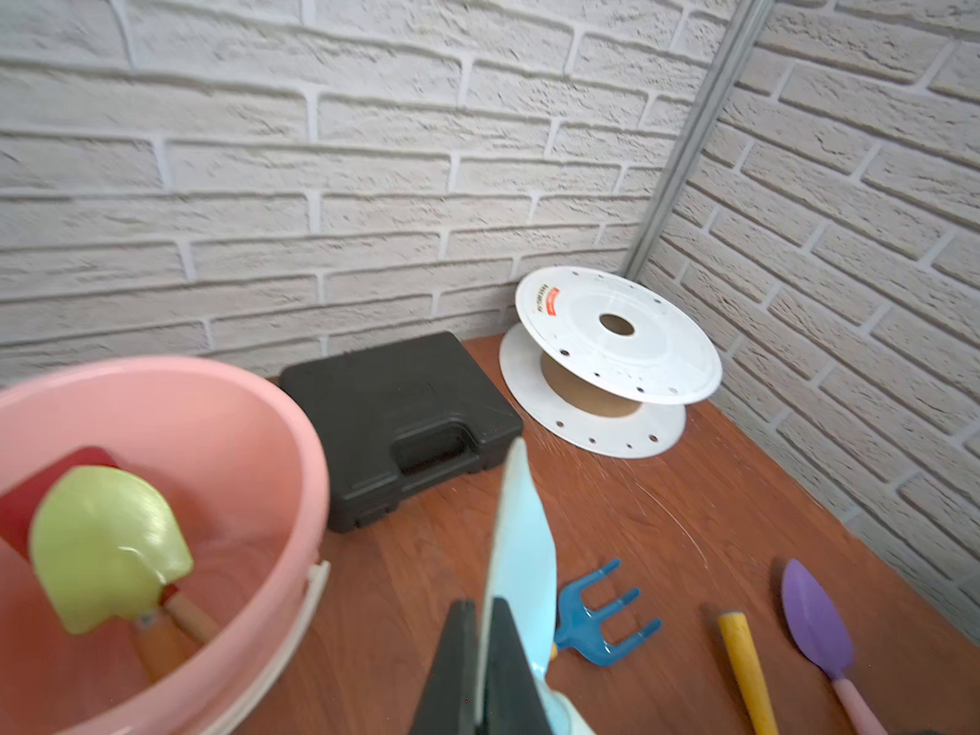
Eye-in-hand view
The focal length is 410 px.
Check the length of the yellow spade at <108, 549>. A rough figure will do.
11 cm
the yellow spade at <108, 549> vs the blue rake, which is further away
the blue rake
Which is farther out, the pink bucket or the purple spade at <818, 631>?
the purple spade
